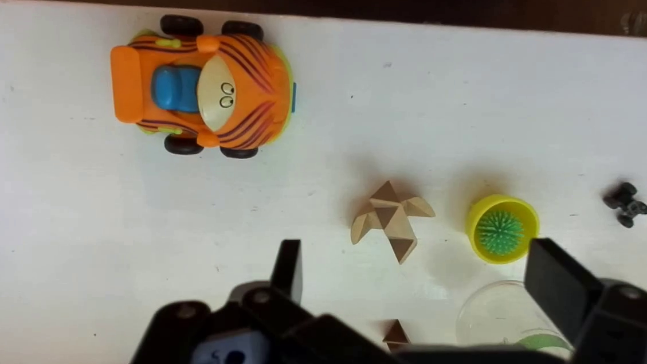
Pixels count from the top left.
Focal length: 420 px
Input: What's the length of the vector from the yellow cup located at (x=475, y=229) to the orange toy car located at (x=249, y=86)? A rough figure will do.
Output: 212mm
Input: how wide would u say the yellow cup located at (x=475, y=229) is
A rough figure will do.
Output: 56mm
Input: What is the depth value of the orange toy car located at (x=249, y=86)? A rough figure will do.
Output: 273mm
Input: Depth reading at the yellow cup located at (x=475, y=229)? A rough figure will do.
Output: 349mm
